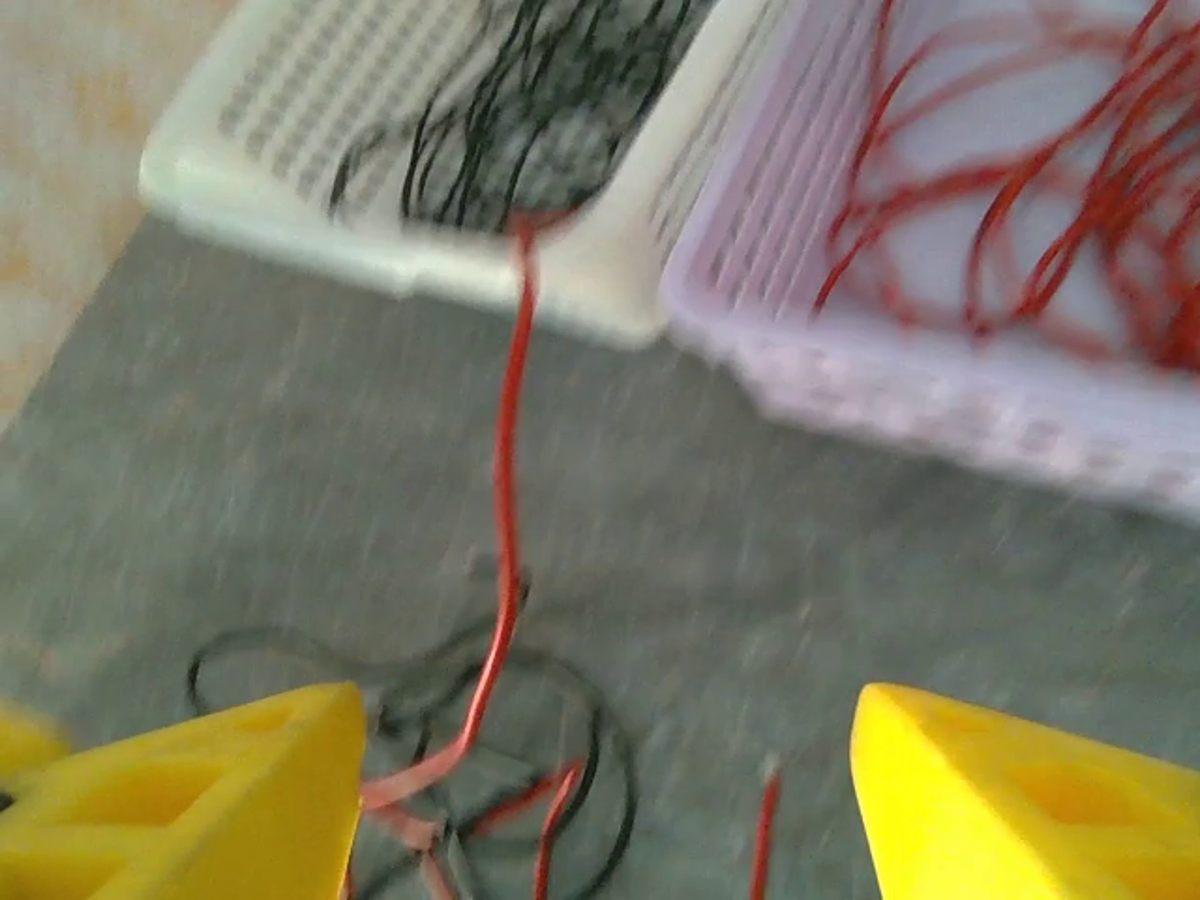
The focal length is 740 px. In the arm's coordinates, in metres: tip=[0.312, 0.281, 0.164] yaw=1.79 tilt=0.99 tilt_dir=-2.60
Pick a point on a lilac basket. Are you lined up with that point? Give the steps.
Lilac basket: at (1015, 407)
Where the gripper would land if lowered straight down: (827, 769)
Offset right in the picture ≈ 0.062 m
Offset up in the picture ≈ 0.067 m
Picture right, in the arm's axes = (cos(yaw), sin(yaw)) = (cos(1.79), sin(1.79)) = (-0.217, 0.976)
Picture up, in the arm's axes = (-sin(yaw), cos(yaw)) = (-0.976, -0.217)
Move = offset right × picture right + offset up × picture up = 0.062 × (-0.217, 0.976) + 0.067 × (-0.976, -0.217) = (-0.079, 0.046) m
Target = tip + move = (0.312, 0.281) + (-0.079, 0.046) = (0.233, 0.327) m
Distance to move = √((-0.079)² + 0.046²) = 0.091 m
Lined up (within 0.02 m)? 0.091 ≥ 0.02, so no
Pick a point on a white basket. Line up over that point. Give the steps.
White basket: at (297, 74)
Where the gripper would land if lowered straight down: (827, 769)
Offset right in the picture ≈ -0.193 m
Offset up in the picture ≈ 0.304 m
Picture right, in the arm's axes = (cos(yaw), sin(yaw)) = (cos(1.79), sin(1.79)) = (-0.217, 0.976)
Picture up, in the arm's axes = (-sin(yaw), cos(yaw)) = (-0.976, -0.217)
Move = offset right × picture right + offset up × picture up = -0.193 × (-0.217, 0.976) + 0.304 × (-0.976, -0.217) = (-0.255, -0.254) m
Target = tip + move = (0.312, 0.281) + (-0.255, -0.254) = (0.057, 0.027) m
Distance to move = √((-0.255)² + (-0.254)²) = 0.360 m
Lined up before the move (within 0.02 m)? 0.360 ≥ 0.02, so no
